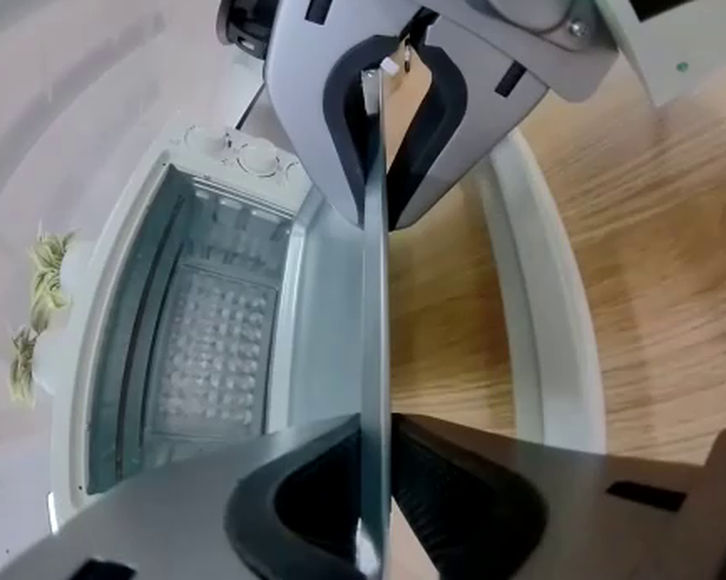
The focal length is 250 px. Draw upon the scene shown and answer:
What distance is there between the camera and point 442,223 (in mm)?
208

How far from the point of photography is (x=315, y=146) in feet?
0.286

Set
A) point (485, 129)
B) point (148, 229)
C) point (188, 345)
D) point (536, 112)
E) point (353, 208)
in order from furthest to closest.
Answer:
point (188, 345) > point (148, 229) > point (536, 112) > point (353, 208) > point (485, 129)

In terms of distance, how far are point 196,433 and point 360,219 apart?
0.428m

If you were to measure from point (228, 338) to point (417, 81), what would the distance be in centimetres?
52.0

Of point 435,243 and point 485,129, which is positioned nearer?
point 485,129

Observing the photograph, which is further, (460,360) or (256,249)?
(256,249)

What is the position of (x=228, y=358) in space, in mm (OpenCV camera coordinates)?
(-230, 116, 398)

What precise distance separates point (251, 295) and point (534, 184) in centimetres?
45.3

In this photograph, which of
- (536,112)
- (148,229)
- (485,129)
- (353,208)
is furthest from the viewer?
(148,229)

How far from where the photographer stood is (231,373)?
393 mm

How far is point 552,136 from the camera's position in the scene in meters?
0.134

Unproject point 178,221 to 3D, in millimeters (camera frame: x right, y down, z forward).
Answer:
(-235, -87, 278)

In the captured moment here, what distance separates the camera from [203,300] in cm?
40.5

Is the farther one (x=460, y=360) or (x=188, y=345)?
(x=188, y=345)

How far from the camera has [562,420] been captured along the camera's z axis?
0.305ft

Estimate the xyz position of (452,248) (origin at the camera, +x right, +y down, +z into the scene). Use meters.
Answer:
(0.070, -0.033, 0.191)

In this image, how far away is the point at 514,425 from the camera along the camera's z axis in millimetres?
116

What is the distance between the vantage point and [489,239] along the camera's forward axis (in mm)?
163

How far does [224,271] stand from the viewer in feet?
1.412

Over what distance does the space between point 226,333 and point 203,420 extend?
150 mm

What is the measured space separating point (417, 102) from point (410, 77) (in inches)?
3.67

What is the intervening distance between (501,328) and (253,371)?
0.402 metres
